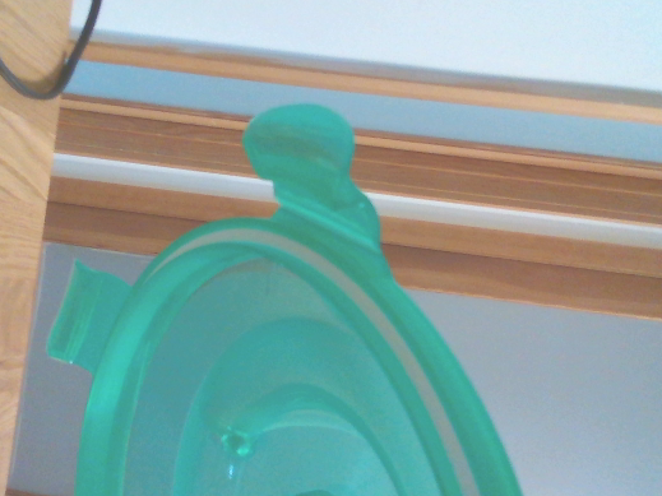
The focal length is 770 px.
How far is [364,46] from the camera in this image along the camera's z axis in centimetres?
80.4

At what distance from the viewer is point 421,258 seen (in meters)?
2.08

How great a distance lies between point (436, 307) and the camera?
2.06 meters

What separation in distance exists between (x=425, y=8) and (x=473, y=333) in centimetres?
141.5

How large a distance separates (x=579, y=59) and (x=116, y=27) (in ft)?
1.56

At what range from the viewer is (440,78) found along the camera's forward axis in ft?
2.76

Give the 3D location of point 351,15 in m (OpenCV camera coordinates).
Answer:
(0.020, -0.226, 0.757)

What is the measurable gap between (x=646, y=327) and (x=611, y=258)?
201 millimetres

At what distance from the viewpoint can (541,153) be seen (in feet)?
5.47

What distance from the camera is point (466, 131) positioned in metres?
1.57

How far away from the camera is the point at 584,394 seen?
2.03m

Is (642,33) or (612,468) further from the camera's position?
(612,468)

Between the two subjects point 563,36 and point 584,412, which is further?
point 584,412

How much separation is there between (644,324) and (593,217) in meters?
0.43

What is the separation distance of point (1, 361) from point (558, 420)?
1.75 meters

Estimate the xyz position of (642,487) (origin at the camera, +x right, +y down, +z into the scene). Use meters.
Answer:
(0.791, 0.611, 2.016)

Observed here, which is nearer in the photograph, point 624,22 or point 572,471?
point 624,22

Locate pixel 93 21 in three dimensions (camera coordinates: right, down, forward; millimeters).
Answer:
(-178, -170, 578)

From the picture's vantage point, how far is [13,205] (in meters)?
0.50

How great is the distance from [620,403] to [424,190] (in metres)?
0.79

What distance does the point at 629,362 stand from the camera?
6.694 ft
